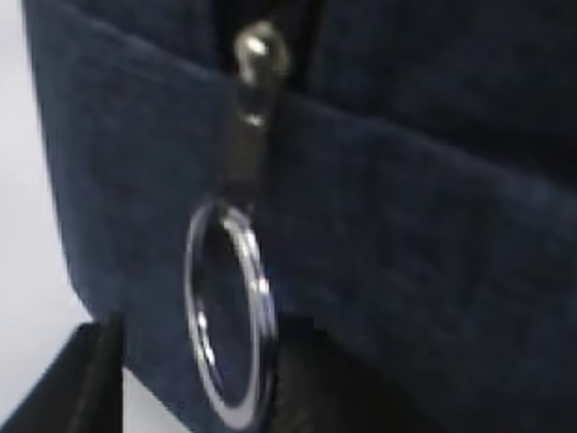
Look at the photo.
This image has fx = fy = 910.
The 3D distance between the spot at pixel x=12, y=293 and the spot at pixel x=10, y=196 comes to 1.4 inches.
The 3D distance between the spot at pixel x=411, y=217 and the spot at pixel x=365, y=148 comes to 0.4 inches.
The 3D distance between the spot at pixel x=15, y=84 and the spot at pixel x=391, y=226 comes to 7.5 inches.
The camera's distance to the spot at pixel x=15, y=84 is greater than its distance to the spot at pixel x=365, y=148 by 6.5 inches.
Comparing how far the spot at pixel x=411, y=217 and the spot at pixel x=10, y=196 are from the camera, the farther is the spot at pixel x=10, y=196.
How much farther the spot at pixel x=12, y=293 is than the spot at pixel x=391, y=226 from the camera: 3.8 inches.
